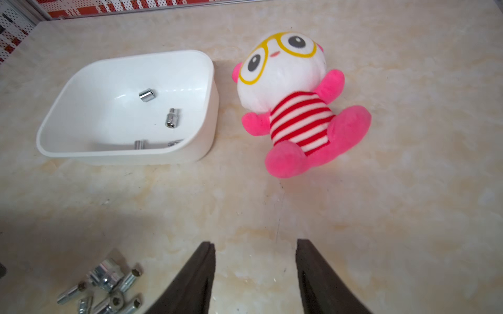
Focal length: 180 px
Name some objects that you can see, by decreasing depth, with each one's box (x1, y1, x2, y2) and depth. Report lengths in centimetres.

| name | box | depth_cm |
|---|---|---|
| silver metal socket | [139, 88, 156, 102] | 32.0 |
| silver metal socket | [165, 108, 178, 128] | 29.7 |
| silver metal socket | [134, 140, 145, 150] | 28.8 |
| silver metal socket | [57, 281, 88, 304] | 21.1 |
| silver metal socket | [118, 268, 142, 293] | 20.7 |
| pink plush panda toy | [232, 32, 371, 178] | 20.3 |
| silver metal socket | [88, 259, 124, 293] | 20.2 |

